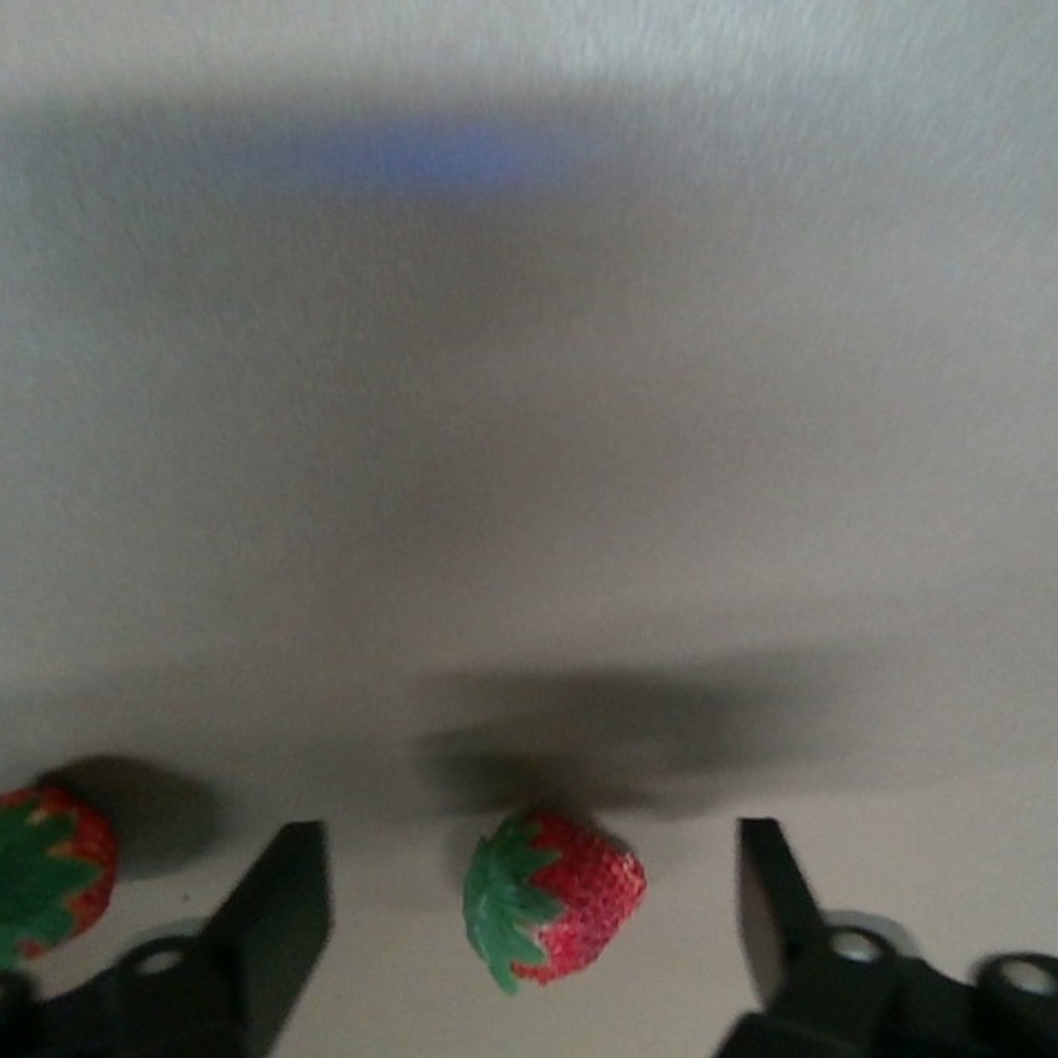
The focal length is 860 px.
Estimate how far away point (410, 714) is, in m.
0.167
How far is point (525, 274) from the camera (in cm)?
13.2
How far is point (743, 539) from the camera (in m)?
0.154
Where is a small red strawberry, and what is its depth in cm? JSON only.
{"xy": [552, 887], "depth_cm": 16.3}
